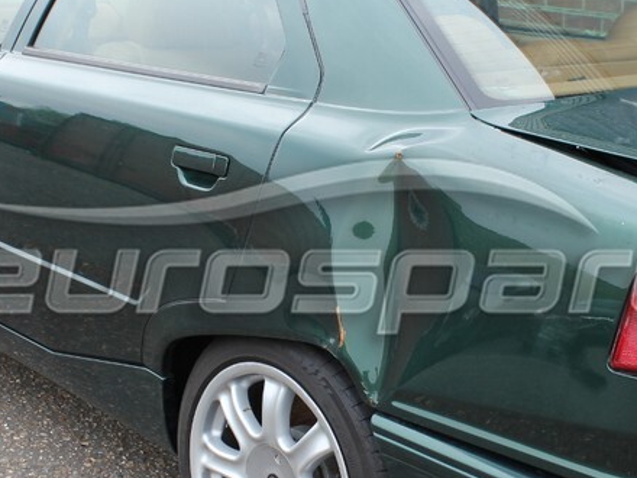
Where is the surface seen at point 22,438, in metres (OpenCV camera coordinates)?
(-0.81, 0.55, 3.87)

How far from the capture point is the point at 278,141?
2829 millimetres

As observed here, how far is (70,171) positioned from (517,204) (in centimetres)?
128

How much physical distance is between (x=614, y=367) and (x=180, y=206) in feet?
3.63

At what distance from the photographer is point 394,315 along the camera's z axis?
8.41 feet

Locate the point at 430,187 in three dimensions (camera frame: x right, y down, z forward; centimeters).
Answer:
(20, -9, 254)

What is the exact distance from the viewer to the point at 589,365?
2.30 meters

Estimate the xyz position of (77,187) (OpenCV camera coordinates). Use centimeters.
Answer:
(-56, -12, 329)

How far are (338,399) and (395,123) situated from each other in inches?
21.2

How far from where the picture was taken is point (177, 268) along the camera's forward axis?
3.01 metres

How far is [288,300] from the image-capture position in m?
2.74

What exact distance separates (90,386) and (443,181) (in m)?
1.25

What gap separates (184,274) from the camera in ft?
9.82

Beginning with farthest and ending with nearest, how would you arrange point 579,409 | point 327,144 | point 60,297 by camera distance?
point 60,297
point 327,144
point 579,409

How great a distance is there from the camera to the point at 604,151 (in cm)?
239

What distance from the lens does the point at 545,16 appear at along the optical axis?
9.79ft

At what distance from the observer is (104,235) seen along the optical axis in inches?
126

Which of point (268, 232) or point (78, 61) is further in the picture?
point (78, 61)

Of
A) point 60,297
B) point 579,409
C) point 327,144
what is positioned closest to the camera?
point 579,409

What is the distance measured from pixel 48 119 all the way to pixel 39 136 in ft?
0.16

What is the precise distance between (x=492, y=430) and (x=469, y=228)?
36cm

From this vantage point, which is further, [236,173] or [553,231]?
[236,173]

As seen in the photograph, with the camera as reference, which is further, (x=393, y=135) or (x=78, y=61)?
(x=78, y=61)
